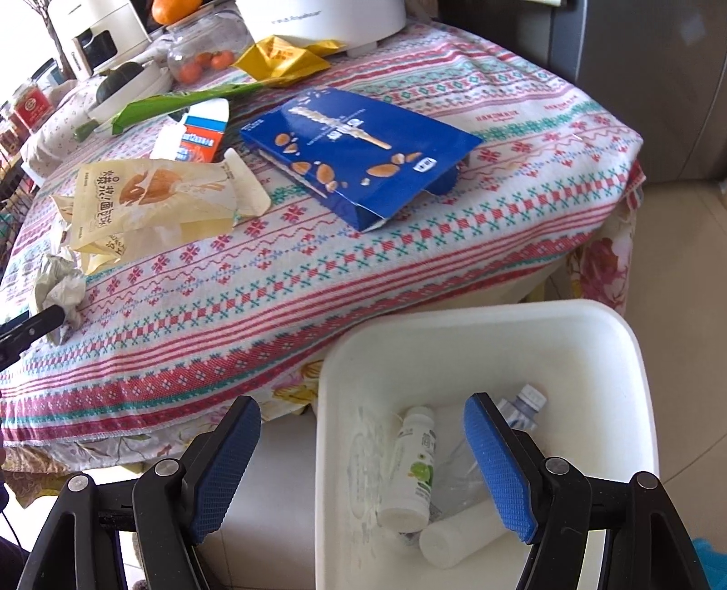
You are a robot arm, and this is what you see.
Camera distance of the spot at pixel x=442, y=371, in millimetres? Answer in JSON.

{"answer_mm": 280}

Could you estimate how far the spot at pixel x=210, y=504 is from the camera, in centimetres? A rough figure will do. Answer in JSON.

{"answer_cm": 6}

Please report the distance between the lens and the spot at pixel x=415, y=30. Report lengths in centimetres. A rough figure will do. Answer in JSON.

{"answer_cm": 34}

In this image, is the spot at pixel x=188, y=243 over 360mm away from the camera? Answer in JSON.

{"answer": false}

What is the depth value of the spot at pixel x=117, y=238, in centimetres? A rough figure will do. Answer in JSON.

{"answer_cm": 17}

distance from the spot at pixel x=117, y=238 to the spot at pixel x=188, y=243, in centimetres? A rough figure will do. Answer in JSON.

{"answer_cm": 7}

